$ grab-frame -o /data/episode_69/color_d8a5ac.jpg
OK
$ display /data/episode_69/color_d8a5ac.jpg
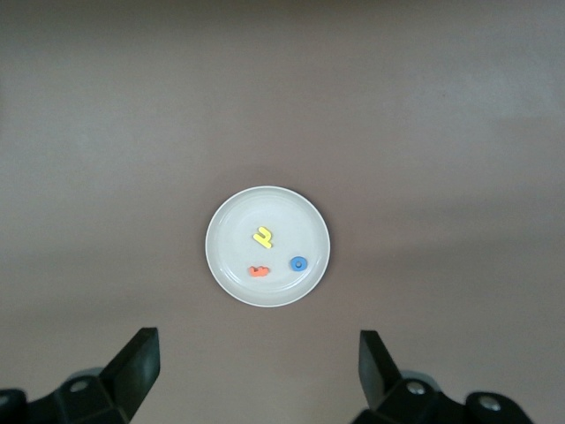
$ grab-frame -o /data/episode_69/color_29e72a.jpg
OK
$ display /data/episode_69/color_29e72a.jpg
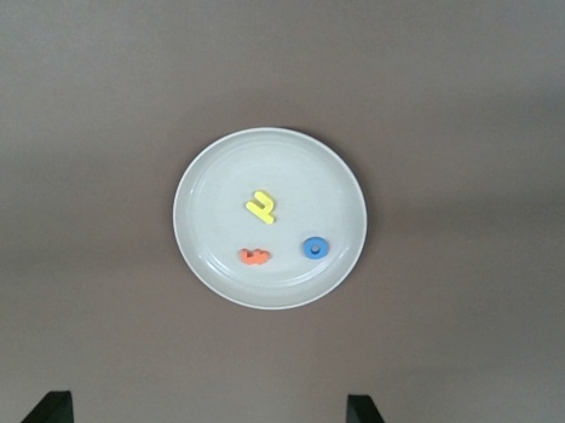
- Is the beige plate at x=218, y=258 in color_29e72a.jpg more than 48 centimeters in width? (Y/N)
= N
